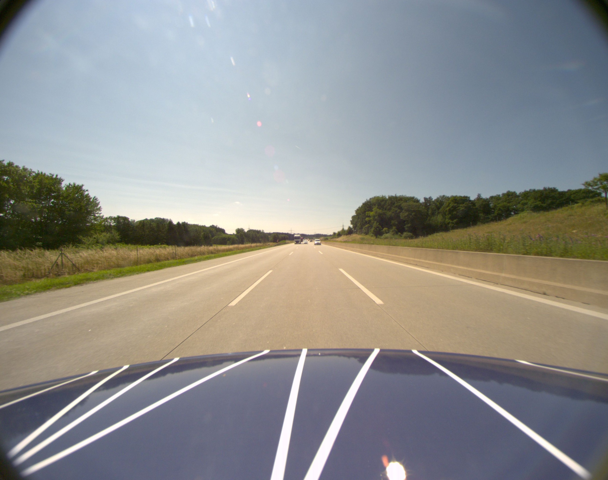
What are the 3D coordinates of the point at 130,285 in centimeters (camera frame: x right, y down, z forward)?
(-723, 178, 882)

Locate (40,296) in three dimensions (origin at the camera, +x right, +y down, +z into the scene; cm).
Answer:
(-941, 191, 760)

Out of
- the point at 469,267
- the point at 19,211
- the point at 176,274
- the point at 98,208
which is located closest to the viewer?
the point at 469,267

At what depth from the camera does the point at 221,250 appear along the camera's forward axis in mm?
32744

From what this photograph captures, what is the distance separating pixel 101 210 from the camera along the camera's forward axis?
136 ft

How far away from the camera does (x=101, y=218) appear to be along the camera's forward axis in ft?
139

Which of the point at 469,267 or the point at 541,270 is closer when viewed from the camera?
the point at 541,270

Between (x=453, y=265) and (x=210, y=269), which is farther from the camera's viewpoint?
(x=210, y=269)

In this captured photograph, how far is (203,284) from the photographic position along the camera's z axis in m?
8.57

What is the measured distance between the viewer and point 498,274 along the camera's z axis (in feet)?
21.7

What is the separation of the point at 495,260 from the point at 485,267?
46 centimetres

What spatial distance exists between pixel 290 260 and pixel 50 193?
46.3m

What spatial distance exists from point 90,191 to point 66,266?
1621 inches

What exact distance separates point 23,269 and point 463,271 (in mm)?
21828

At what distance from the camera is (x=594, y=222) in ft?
89.4

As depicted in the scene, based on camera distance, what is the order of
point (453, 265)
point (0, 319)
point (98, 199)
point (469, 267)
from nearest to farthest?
point (0, 319) → point (469, 267) → point (453, 265) → point (98, 199)

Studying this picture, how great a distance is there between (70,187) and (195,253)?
3375cm

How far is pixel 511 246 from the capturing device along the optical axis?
747 centimetres

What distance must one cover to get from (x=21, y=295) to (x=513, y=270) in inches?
629

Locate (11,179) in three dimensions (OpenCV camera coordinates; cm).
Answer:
(-4075, -875, 2963)

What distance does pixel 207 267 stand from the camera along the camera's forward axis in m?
14.3

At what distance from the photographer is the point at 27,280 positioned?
9.97 meters

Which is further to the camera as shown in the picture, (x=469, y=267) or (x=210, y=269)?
(x=210, y=269)
